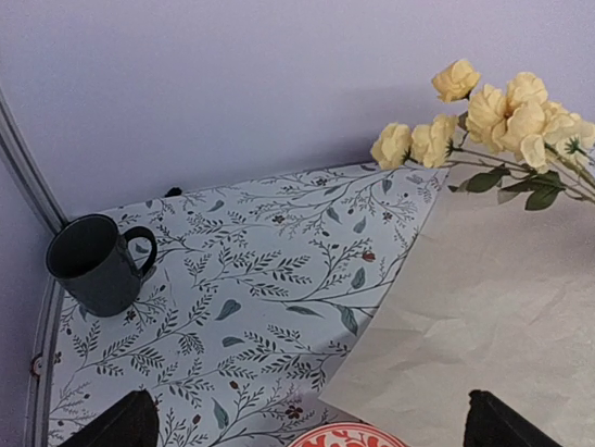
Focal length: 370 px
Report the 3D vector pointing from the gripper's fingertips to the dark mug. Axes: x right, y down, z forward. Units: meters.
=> (-0.259, -0.020, 0.288)
